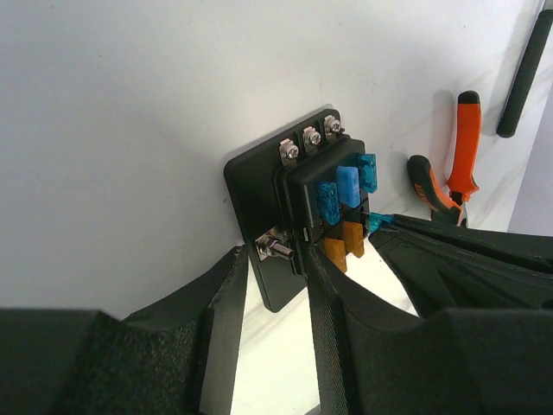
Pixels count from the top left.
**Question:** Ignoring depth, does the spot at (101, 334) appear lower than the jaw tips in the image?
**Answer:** Yes.

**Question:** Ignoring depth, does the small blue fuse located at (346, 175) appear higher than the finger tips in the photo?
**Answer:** Yes.

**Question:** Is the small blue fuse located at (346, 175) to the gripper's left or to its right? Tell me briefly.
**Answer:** To reach the small blue fuse located at (346, 175), the hand has to go right.

